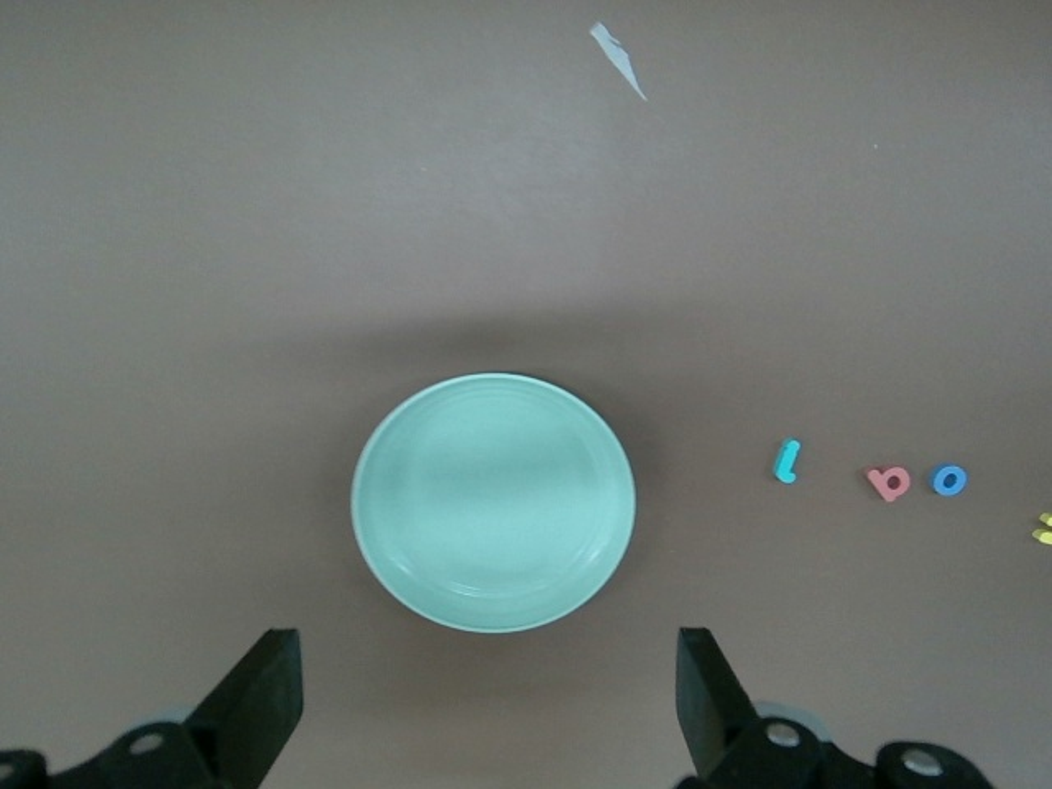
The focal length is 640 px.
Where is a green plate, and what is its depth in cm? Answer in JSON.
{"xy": [495, 492], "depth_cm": 46.5}
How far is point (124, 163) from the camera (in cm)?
40.4
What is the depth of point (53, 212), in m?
0.409
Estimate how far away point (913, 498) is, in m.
0.490
